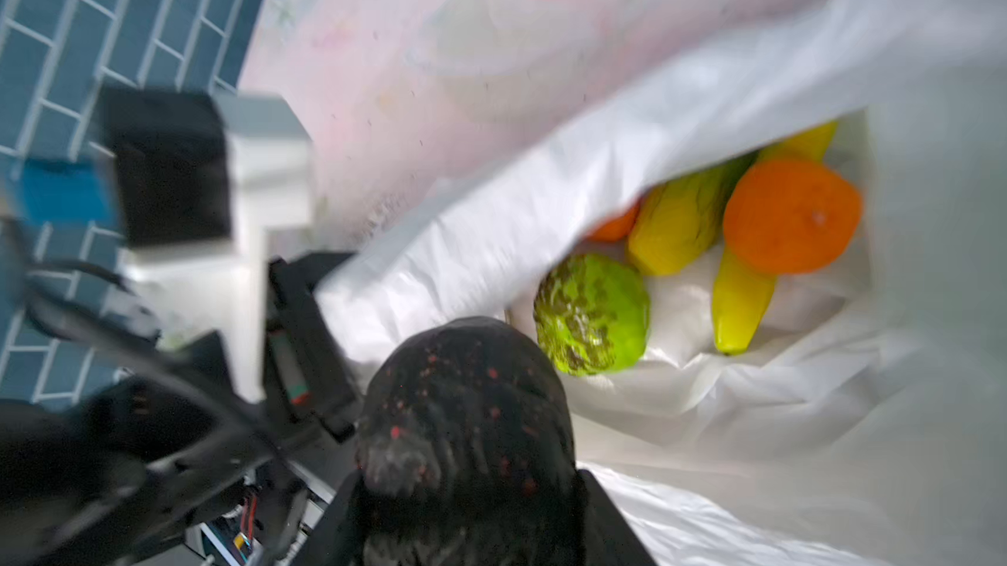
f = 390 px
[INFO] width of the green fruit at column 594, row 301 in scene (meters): 0.072
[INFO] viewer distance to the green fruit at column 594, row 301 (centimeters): 24.8
